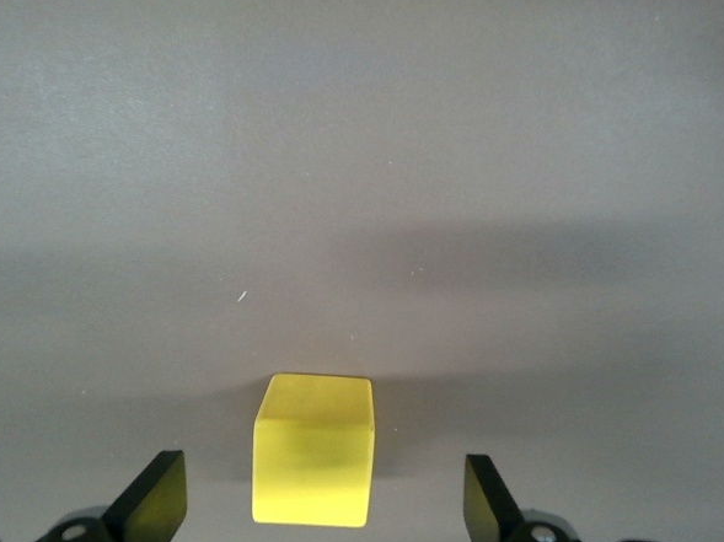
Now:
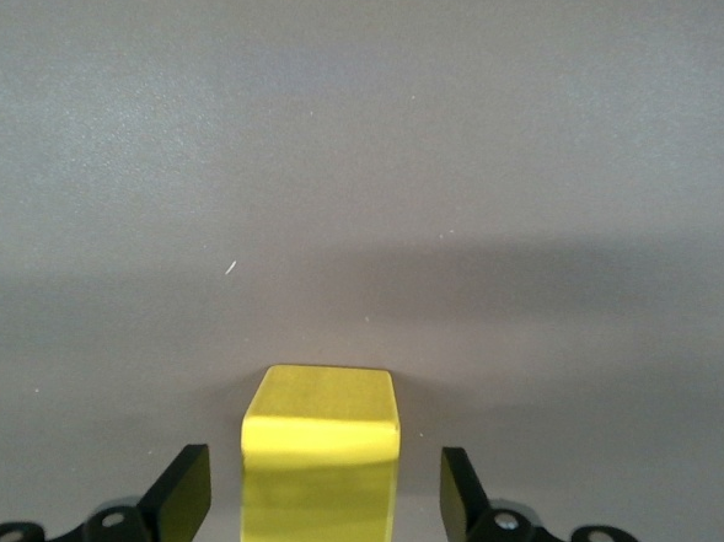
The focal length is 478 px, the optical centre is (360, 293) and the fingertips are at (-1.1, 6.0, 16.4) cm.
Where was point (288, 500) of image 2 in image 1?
[288, 482]
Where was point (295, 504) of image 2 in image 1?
[294, 485]
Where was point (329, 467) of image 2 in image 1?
[319, 458]
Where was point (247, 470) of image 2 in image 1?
[257, 459]
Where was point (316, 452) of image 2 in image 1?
[309, 446]
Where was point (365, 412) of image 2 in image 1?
[348, 415]
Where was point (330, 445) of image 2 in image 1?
[320, 441]
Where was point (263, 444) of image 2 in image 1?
[270, 440]
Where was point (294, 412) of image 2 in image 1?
[293, 415]
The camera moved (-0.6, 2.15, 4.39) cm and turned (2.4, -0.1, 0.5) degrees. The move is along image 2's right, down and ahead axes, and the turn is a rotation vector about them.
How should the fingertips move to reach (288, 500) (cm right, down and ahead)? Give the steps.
Same point in image 1: (288, 482)
Lens distortion: small
Without the rotation = (288, 482) rotated by (-2.4, 0.1, -0.5) degrees = (289, 506)
Disparity in y = 506 − 500 = 6 px, too small to triangulate
Depth ≈ 15.3 cm
Right of the camera = (x − centre x) × depth ÷ focal length = (288 − 360) × 15.3 ÷ 478 = -2.3 cm
Down from the camera = (y − centre y) × depth ÷ focal length = (500 − 293) × 15.3 ÷ 478 = 6.6 cm
From the fingertips = (right, down, depth) − fingertips = (-2.3, 6.6, 15.3) − (-1.1, 6.0, 16.4) = (-1.2, 0.6, -1.1) cm
Between the fingers? yes
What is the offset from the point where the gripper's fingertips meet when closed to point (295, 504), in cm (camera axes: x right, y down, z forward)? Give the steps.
Same point in image 1: (294, 485)
Lens distortion: small
Without the rotation = (294, 485) rotated by (-2.4, 0.1, -0.5) degrees = (295, 509)
Disparity in y = 509 − 504 = 5 px, too small to triangulate
Depth ≈ 15.3 cm
Right of the camera = (x − centre x) × depth ÷ focal length = (295 − 360) × 15.3 ÷ 478 = -2.1 cm
Down from the camera = (y − centre y) × depth ÷ focal length = (504 − 293) × 15.3 ÷ 478 = 6.8 cm
From the fingertips = (right, down, depth) − fingertips = (-2.1, 6.8, 15.3) − (-1.1, 6.0, 16.4) = (-1.0, 0.8, -1.1) cm
Between the fingers? yes
